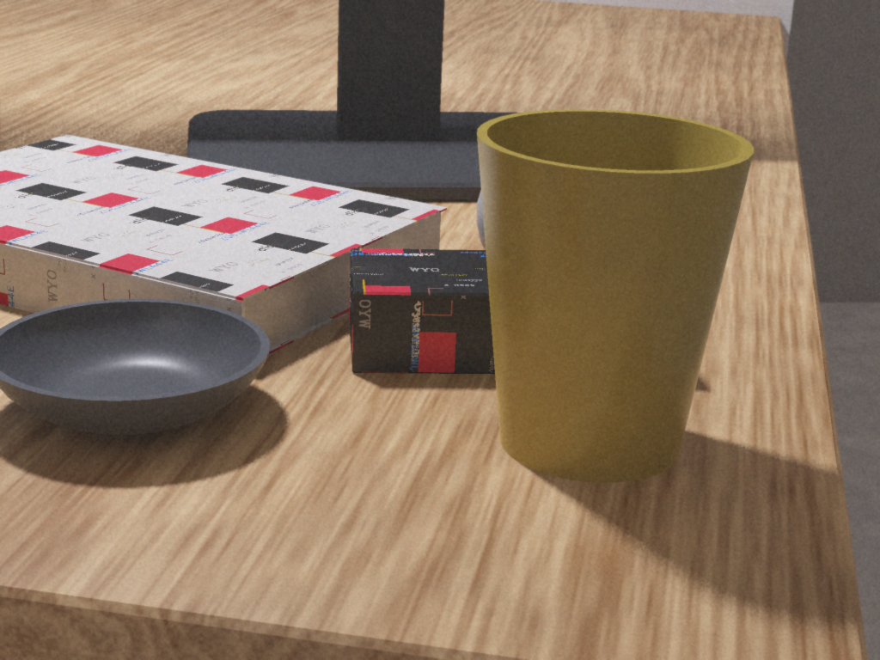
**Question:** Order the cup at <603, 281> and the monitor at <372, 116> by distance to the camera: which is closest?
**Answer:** The cup, by the look of it.

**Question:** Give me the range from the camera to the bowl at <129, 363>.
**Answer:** The depth is 51.8 centimeters.

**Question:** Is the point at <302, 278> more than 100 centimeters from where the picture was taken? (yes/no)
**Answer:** no

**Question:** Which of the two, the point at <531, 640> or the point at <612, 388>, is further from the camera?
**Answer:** The point at <612, 388> is the farther one.

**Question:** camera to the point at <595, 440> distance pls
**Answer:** Somewhere near 45.0 centimeters.

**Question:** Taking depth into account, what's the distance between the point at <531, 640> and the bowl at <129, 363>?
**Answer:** Around 20.7 centimeters.

